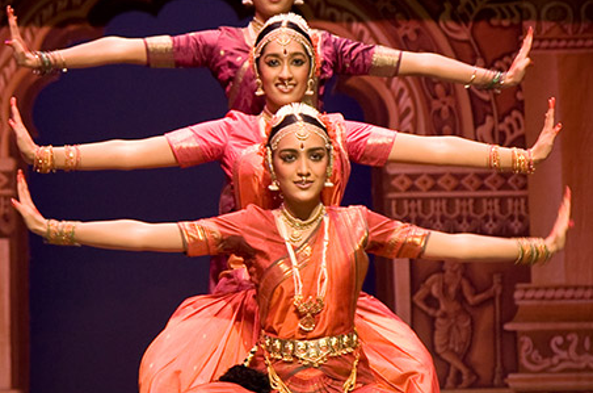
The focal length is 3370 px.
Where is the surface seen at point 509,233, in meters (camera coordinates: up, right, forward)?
(-0.13, 0.77, 12.17)

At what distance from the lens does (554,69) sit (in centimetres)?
1223

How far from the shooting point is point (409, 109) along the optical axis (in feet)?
39.9

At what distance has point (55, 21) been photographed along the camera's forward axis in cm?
1214

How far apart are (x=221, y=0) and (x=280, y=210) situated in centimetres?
457

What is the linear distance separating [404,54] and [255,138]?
97cm

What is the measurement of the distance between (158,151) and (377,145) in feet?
2.03

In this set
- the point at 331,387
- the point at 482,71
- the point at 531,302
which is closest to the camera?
the point at 331,387

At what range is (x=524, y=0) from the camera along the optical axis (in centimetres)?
1226

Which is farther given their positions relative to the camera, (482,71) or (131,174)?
(131,174)

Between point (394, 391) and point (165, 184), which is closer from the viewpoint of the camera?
point (394, 391)

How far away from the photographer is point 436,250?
8796mm

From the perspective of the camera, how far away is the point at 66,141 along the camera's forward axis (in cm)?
1287

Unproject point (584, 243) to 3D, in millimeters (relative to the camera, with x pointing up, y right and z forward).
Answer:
(-170, 1038, 12165)

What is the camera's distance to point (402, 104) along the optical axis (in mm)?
12160

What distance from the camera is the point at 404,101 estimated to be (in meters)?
12.2

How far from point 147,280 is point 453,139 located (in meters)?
3.63

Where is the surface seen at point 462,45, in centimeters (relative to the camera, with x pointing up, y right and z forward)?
(55, 60, 1223)

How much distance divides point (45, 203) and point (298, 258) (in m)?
4.32

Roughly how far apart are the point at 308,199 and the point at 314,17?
12.0 ft

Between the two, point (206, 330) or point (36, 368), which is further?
point (36, 368)

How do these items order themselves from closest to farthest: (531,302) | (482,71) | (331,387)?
(331,387) → (482,71) → (531,302)

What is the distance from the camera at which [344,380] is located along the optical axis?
28.2ft
